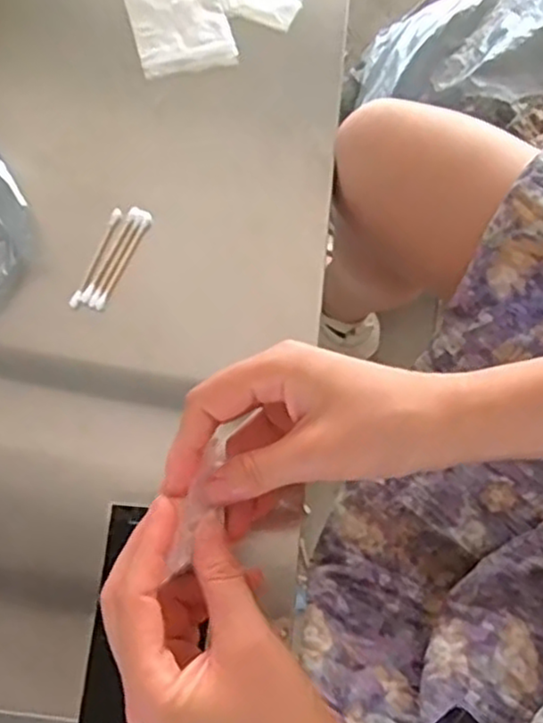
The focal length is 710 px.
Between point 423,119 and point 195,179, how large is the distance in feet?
0.491

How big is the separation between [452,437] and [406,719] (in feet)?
0.662

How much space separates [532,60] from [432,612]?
839 mm

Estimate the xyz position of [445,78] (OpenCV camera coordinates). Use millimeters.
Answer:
(245, -399, 1027)

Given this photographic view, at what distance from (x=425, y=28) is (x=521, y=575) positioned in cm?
85.0

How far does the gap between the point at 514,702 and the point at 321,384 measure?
8.90 inches

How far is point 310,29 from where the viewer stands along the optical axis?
20.56 inches

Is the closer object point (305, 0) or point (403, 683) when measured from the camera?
point (403, 683)

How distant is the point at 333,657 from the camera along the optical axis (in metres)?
0.402

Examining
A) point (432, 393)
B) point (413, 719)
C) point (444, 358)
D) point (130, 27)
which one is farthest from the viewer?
point (130, 27)

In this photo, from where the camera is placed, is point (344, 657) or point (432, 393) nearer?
point (432, 393)

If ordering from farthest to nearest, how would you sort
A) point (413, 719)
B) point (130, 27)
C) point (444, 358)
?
point (130, 27) → point (444, 358) → point (413, 719)

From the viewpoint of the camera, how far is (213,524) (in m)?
0.315

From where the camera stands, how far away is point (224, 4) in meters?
0.526

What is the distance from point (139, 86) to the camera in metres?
0.501

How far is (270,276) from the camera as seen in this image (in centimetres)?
45.7

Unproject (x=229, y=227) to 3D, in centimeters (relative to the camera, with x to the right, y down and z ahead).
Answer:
(-2.7, -8.7, 46.8)

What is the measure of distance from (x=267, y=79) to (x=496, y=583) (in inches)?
14.39

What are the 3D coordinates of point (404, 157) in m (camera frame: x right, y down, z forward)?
(0.081, -0.124, 0.441)

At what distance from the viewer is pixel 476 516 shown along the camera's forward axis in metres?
0.447

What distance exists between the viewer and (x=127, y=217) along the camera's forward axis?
1.501ft

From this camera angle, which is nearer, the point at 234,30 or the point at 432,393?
the point at 432,393

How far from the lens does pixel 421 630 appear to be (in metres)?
0.451
